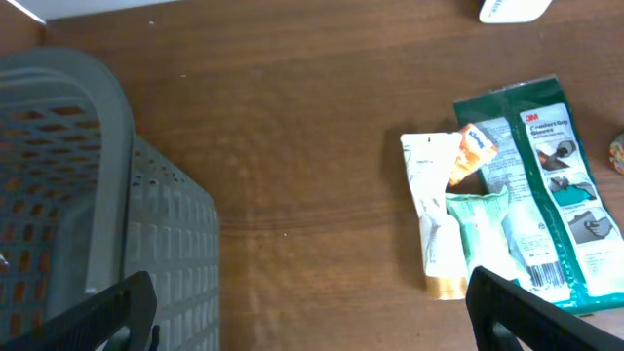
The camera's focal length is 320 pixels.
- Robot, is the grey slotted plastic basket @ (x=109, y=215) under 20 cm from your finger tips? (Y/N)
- Y
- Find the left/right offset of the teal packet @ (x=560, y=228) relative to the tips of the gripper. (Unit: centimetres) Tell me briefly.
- Around 30.7 cm to the right.
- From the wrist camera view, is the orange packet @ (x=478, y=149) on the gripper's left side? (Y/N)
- N
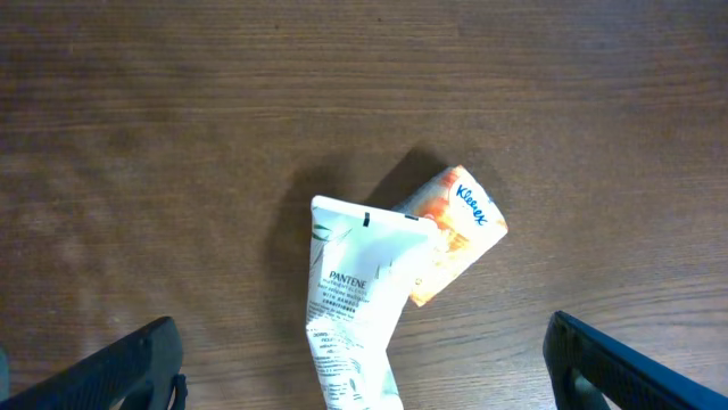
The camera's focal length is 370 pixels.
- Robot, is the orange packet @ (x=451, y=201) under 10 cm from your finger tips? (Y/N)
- N
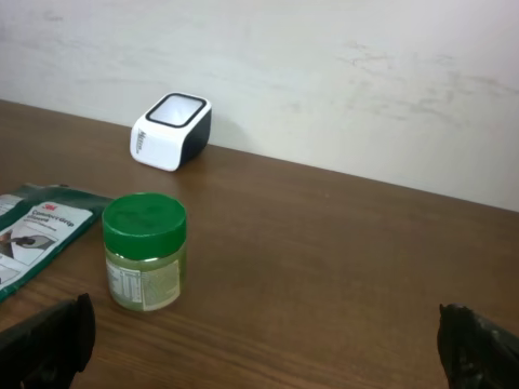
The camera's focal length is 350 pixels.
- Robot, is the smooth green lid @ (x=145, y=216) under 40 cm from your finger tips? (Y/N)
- Y
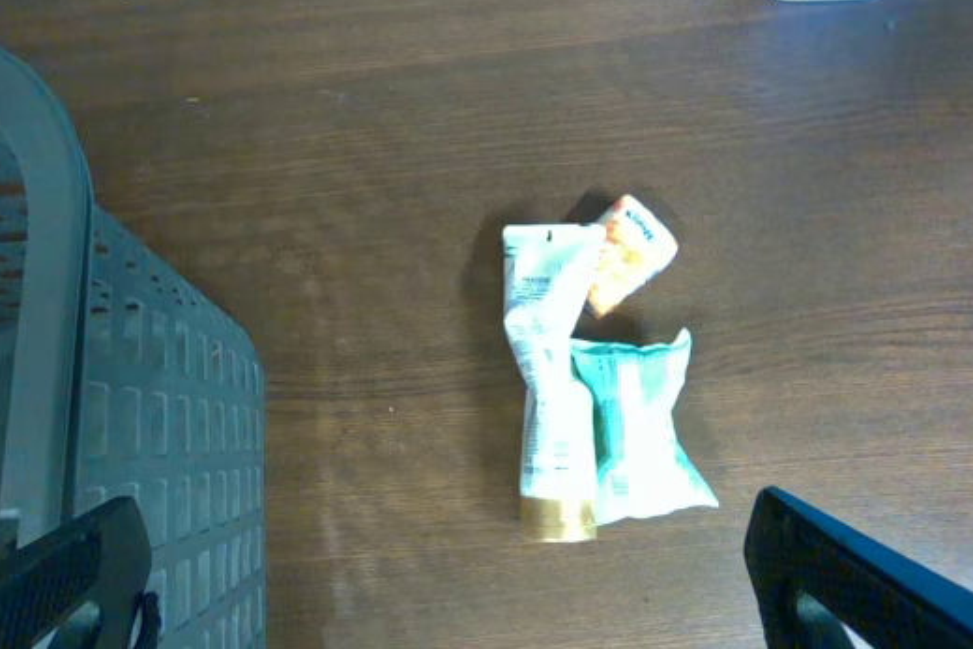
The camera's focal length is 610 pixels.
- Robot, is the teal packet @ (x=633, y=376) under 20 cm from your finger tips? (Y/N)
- N
